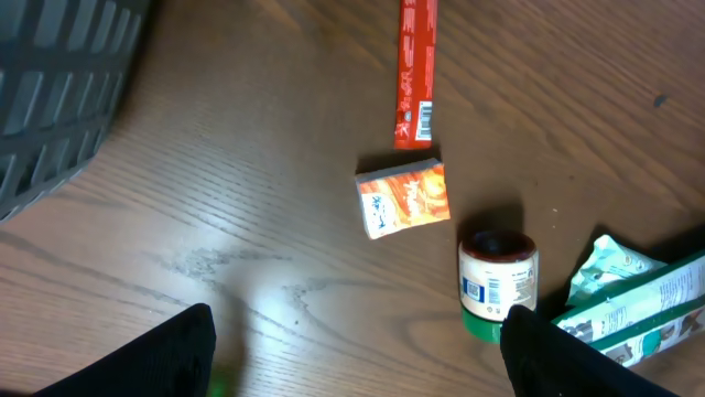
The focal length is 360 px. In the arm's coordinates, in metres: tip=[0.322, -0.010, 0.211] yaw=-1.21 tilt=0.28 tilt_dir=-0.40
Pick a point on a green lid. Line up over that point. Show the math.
Green lid: at (483, 329)
Going straight down, the gripper lands at: (304, 173)
Error right in the image ≈ 0.153 m
Error up in the image ≈ -0.137 m
Image right, in the arm's axes = (cos(yaw), sin(yaw)) = (cos(-1.21), sin(-1.21)) = (0.353, -0.936)
Image up, in the arm's axes = (-sin(yaw), cos(yaw)) = (0.936, 0.353)
Move = error right × image right + error up × image up = 0.153 × (0.353, -0.936) + (-0.137) × (0.936, 0.353) = (-0.074, -0.192) m
New position = tip + move = (0.322, -0.010) + (-0.074, -0.192) = (0.248, -0.202) m
Length of the move = √((-0.074)² + (-0.192)²) = 0.206 m
Already lined up (within 0.02 m)? 0.206 ≥ 0.02, so no
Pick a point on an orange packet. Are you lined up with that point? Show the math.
Orange packet: at (402, 192)
Going straight down, the gripper lands at: (304, 173)
Error right in the image ≈ 0.078 m
Error up in the image ≈ -0.012 m
Image right, in the arm's axes = (cos(yaw), sin(yaw)) = (cos(-1.21), sin(-1.21)) = (0.353, -0.936)
Image up, in the arm's axes = (-sin(yaw), cos(yaw)) = (0.936, 0.353)
Move = error right × image right + error up × image up = 0.078 × (0.353, -0.936) + (-0.012) × (0.936, 0.353) = (0.016, -0.077) m
New position = tip + move = (0.322, -0.010) + (0.016, -0.077) = (0.338, -0.087) m
Length of the move = √(0.016² + (-0.077)²) = 0.079 m
Lined up (within 0.02 m)? 0.079 ≥ 0.02, so no
